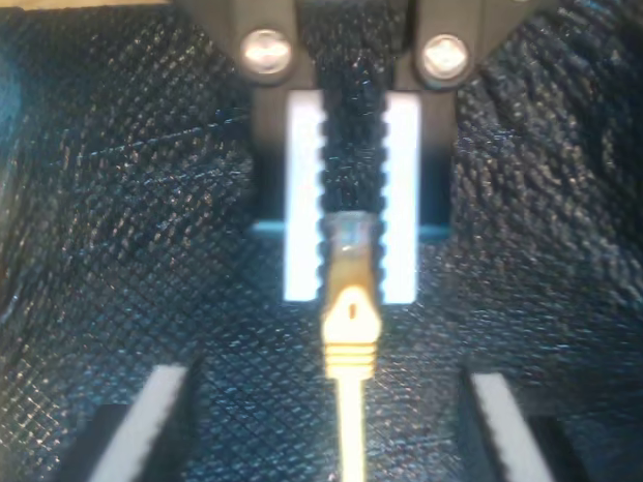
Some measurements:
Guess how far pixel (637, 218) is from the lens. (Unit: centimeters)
46.8

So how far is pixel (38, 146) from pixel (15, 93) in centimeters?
4.6

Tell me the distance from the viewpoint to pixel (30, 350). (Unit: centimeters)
46.1

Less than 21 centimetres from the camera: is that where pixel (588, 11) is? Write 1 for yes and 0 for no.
0

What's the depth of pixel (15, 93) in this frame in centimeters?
48.2

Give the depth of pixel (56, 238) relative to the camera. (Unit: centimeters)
46.9

